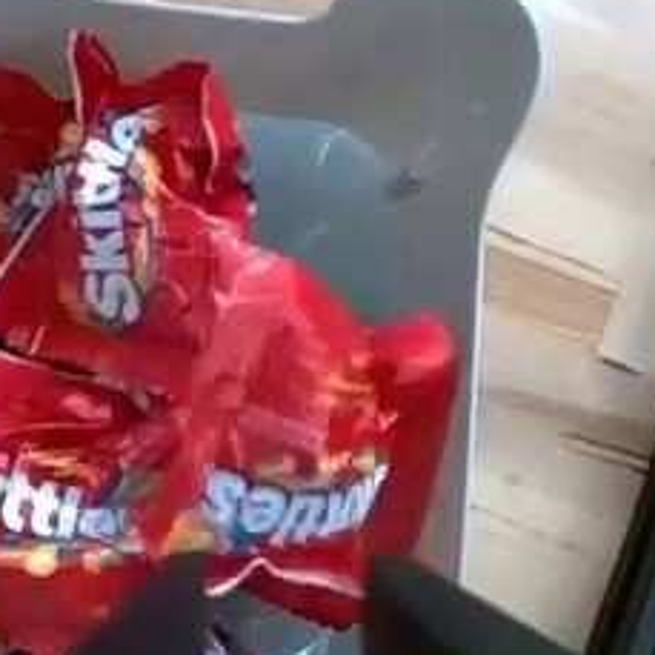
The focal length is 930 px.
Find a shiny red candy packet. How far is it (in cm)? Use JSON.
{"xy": [107, 290], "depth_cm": 19.3}
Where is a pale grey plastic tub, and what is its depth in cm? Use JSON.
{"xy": [384, 90], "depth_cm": 21.8}
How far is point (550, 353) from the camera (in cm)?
26.6
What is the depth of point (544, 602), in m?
0.26
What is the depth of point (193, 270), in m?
0.19
